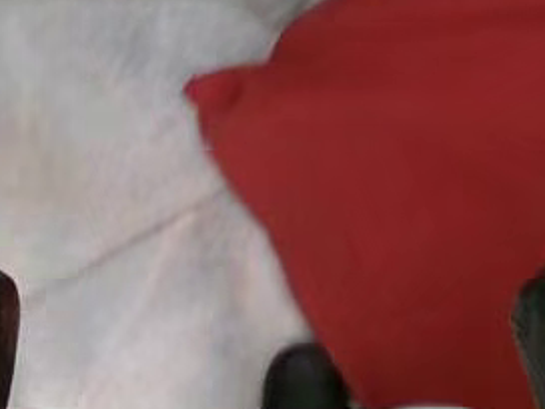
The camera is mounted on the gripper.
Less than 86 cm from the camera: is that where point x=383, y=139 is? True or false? true
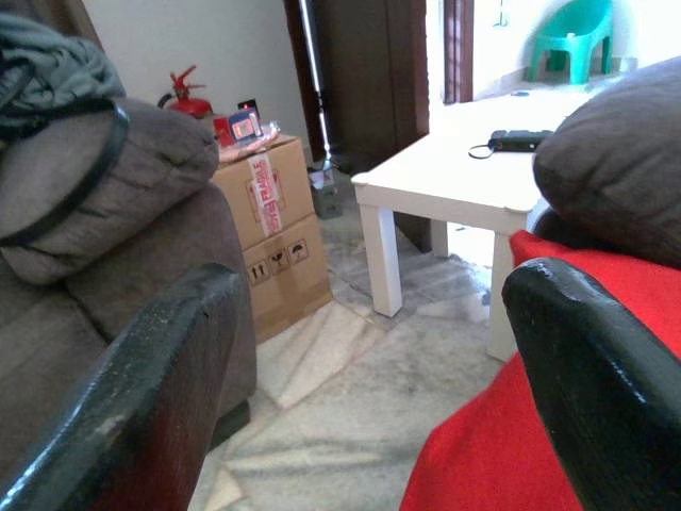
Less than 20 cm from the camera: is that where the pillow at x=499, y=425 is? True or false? false
